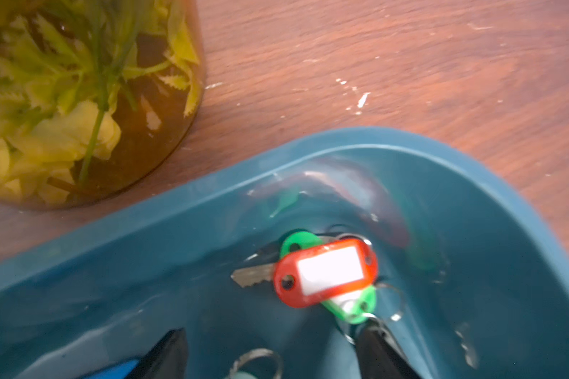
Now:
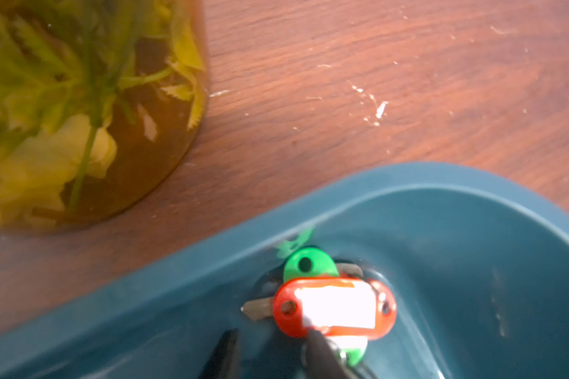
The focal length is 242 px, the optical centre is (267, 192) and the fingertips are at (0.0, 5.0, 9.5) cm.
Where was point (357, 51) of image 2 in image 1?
[341, 47]
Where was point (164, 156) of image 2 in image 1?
[162, 141]
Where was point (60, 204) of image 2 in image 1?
[71, 179]
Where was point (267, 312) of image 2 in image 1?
[254, 279]
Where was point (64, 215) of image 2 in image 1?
[74, 188]
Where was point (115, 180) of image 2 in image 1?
[118, 162]
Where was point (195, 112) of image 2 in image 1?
[190, 101]
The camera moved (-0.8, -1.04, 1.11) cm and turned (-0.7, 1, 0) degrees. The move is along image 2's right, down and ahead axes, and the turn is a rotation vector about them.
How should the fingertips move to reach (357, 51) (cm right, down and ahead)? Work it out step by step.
Same point in image 1: (341, 47)
Lens distortion: small
With the camera's turn undone = (341, 47) rotated by (0.7, -1, 0) degrees = (337, 44)
Parallax in x = 337 - 357 = -20 px
Pixels from centre = 337 - 267 = 70 px
Depth = (focal length * move right - pixels from centre * move ahead) / parallax = (242 * (-0.8) - 70 * 1.11) / (-20) = (-193.6 - 77.7) / (-20) = -271.3 / (-20) = 13.6 cm
Right of the camera ≈ 5.1 cm
Down from the camera ≈ -7.5 cm
Offset = (right, down, depth) - fingertips = (5.1, -7.5, 13.6) - (0.0, 5.0, 9.5) = (5.1, -12.5, 4.1) cm
Between the fingers? no
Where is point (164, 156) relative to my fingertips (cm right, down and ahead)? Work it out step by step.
Same point in image 1: (162, 141)
Lens distortion: small
With the camera's turn undone = (162, 141) rotated by (0.7, -1, 0) degrees = (157, 137)
Parallax in y = 137 - 156 = -19 px
Pixels from centre = 137 - 192 = -55 px
Depth = (focal length * move down - pixels from centre * move ahead) / parallax = (242 * (-1.04) - (-55) * 1.11) / (-19) = (-251.68 - (-61.05)) / (-19) = -190.63 / (-19) = 10.0 cm
Right of the camera = (x - centre x) * depth / focal length = (164 - 267) * 10.0 / 242 = -4.3 cm
Down from the camera = (y - centre y) * depth / focal length = (156 - 192) * 10.0 / 242 = -1.5 cm
Offset = (right, down, depth) - fingertips = (-4.3, -1.5, 10.0) - (0.0, 5.0, 9.5) = (-4.3, -6.5, 0.5) cm
Between the fingers? no
